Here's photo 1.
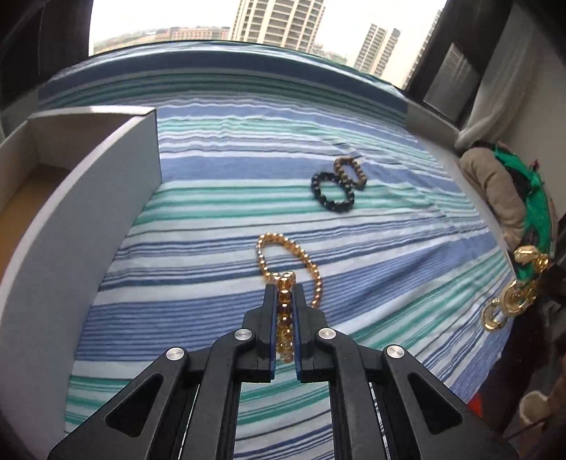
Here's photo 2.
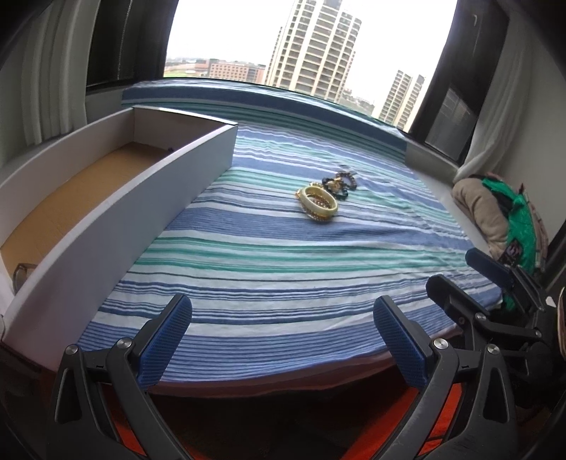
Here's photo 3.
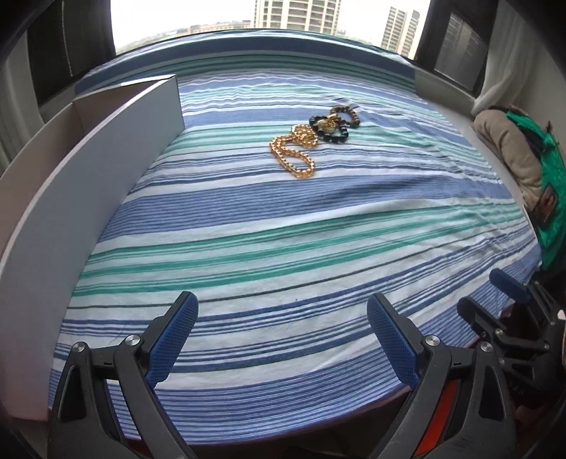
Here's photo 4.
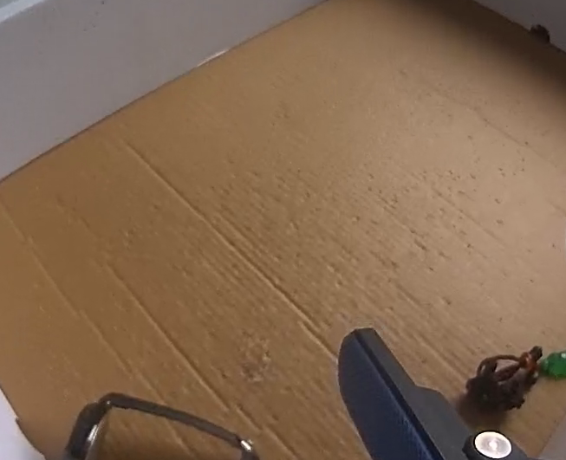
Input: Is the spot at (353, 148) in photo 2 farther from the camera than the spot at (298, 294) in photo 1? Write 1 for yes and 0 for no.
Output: 1
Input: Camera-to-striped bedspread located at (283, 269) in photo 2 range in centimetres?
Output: 27.5
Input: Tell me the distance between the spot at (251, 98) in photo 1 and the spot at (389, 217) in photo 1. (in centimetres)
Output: 38.9
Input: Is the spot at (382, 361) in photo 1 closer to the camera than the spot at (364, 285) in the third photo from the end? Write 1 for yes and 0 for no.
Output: 1
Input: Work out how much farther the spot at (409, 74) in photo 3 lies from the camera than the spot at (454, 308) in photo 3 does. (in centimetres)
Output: 36.3
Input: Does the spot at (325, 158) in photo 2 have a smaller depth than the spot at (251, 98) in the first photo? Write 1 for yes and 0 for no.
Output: 0
